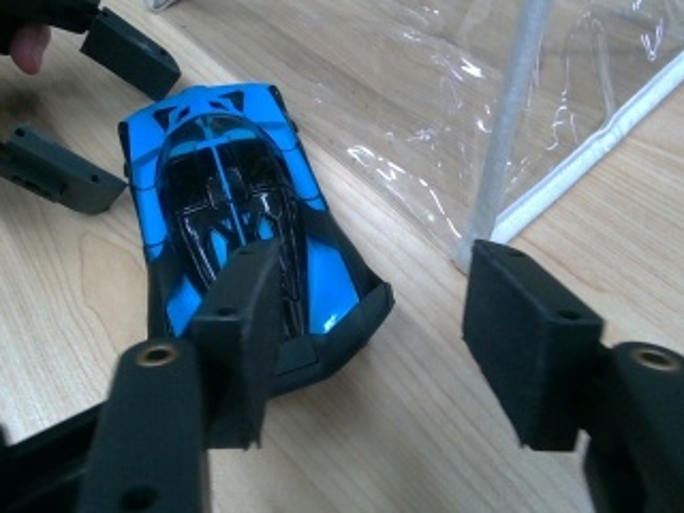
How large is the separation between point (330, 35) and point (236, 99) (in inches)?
3.88

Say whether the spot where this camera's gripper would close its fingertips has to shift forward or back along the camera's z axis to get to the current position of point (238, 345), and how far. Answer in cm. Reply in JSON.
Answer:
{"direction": "back", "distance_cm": 4.4}

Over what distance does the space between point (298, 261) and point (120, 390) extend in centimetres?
8.9

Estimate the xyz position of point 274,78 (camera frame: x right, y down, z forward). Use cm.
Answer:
(-3.4, -9.1, 23.6)

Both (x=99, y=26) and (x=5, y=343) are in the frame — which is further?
(x=99, y=26)

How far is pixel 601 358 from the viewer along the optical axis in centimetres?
7.2

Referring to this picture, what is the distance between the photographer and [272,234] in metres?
0.152

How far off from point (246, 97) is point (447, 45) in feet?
0.406

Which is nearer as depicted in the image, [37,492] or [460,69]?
[37,492]

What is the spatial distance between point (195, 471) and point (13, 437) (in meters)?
0.128

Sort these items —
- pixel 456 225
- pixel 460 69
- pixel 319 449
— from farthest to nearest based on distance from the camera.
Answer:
pixel 460 69 → pixel 456 225 → pixel 319 449

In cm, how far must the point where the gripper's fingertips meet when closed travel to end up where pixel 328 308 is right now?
2.7

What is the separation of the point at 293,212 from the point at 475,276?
7.4 centimetres

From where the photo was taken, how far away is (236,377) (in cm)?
7.0

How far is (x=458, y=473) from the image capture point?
13.4 cm

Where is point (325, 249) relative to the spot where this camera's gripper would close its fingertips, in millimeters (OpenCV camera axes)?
(-11, -9, 35)

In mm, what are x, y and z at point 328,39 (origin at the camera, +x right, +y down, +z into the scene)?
(-8, -119, 254)

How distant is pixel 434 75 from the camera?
23.6 cm

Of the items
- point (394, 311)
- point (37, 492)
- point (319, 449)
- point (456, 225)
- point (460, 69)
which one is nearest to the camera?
point (37, 492)

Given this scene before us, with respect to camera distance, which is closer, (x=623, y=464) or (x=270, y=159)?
(x=623, y=464)

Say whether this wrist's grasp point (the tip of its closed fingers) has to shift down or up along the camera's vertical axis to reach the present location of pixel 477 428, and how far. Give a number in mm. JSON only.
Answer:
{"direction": "down", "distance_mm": 45}

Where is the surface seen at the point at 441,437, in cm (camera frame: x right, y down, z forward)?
(3.0, 5.4, 13.9)

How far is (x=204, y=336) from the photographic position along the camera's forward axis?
69 mm

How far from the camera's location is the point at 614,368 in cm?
6.7

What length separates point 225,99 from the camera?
0.187 m

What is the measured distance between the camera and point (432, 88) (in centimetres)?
23.0

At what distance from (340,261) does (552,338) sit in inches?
3.17
